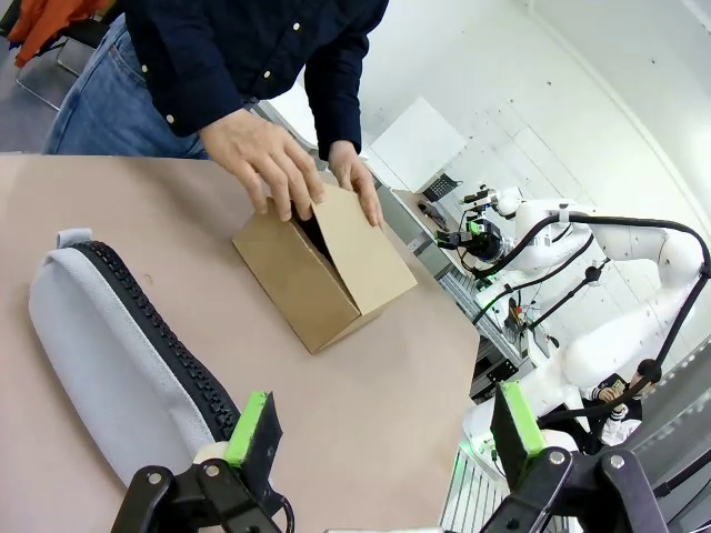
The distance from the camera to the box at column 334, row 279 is 1.4 ft.
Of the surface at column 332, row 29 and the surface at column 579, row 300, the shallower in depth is the surface at column 332, row 29.
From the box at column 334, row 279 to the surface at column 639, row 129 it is 11.3 ft.
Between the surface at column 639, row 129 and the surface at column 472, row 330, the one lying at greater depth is the surface at column 639, row 129.
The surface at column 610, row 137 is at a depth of 8.9 ft.
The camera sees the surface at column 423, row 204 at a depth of 7.3 ft.
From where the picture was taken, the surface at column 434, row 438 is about 1.8 ft away.
